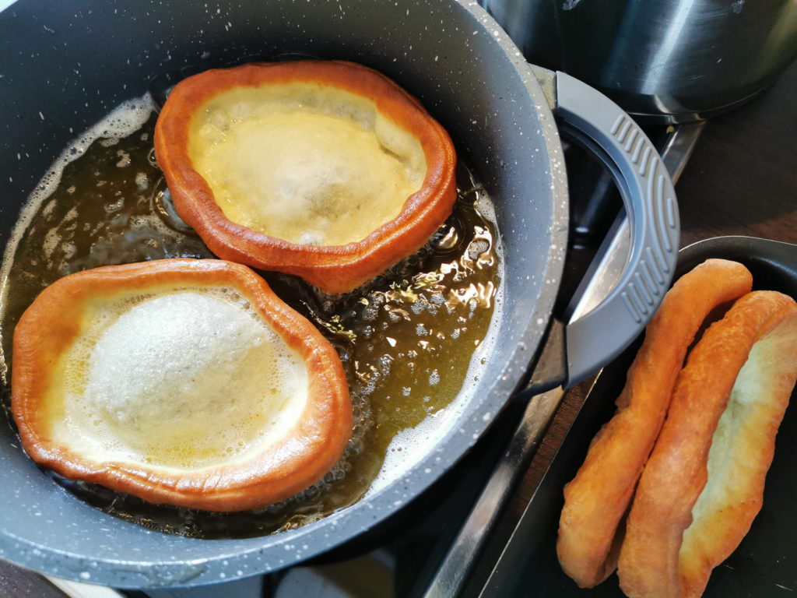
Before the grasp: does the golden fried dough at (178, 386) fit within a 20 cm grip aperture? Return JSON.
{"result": true}
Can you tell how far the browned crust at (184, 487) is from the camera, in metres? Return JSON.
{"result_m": 0.337}
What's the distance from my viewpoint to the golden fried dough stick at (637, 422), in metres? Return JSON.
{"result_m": 0.342}
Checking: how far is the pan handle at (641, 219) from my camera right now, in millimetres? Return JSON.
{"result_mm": 321}
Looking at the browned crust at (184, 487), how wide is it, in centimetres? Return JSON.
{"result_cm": 9.7}
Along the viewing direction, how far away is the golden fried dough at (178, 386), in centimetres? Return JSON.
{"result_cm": 35.5}
